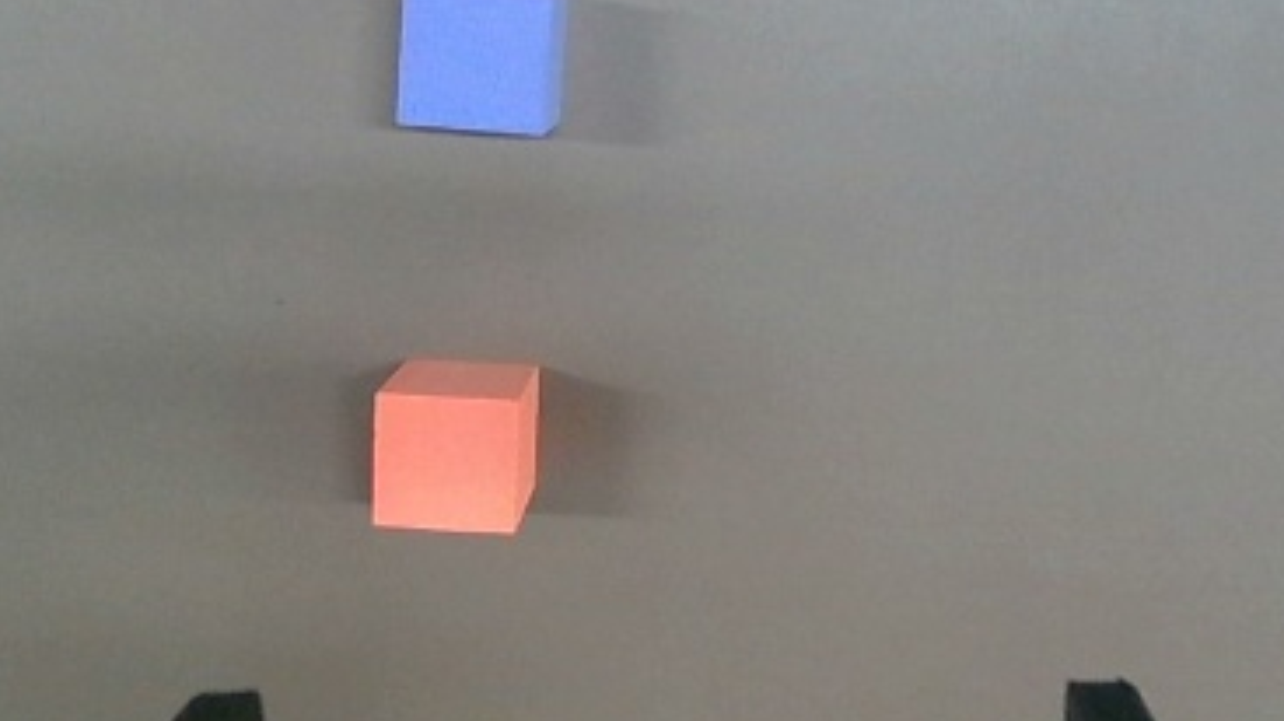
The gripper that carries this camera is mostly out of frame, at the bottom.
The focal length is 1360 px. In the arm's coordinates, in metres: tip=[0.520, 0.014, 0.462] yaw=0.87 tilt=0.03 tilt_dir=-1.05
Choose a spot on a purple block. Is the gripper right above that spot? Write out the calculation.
Purple block: pixel (477, 57)
Spot straight below the gripper: (733, 201)
Offset right in the image ≈ -0.102 m
Offset up in the image ≈ 0.070 m
Image right, in the arm's axes = (cos(yaw), sin(yaw)) = (cos(0.87), sin(0.87)) = (0.645, 0.764)
Image up, in the arm's axes = (-sin(yaw), cos(yaw)) = (-0.764, 0.645)
Move = offset right × image right + offset up × image up = -0.102 × (0.645, 0.764) + 0.070 × (-0.764, 0.645) = (-0.119, -0.033) m
New position = tip + move = (0.520, 0.014) + (-0.119, -0.033) = (0.401, -0.019) m
Distance to move = √((-0.119)² + (-0.033)²) = 0.123 m
Lined up (within 0.02 m)? 0.123 ≥ 0.02, so no
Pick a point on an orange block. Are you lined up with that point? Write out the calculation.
Orange block: pixel (453, 446)
Spot straight below the gripper: (733, 201)
Offset right in the image ≈ -0.120 m
Offset up in the image ≈ -0.096 m
Image right, in the arm's axes = (cos(yaw), sin(yaw)) = (cos(0.87), sin(0.87)) = (0.645, 0.764)
Image up, in the arm's axes = (-sin(yaw), cos(yaw)) = (-0.764, 0.645)
Move = offset right × image right + offset up × image up = -0.120 × (0.645, 0.764) + (-0.096) × (-0.764, 0.645) = (-0.004, -0.154) m
New position = tip + move = (0.520, 0.014) + (-0.004, -0.154) = (0.516, -0.140) m
Distance to move = √((-0.004)² + (-0.154)²) = 0.154 m
Lined up (within 0.02 m)? 0.154 ≥ 0.02, so no
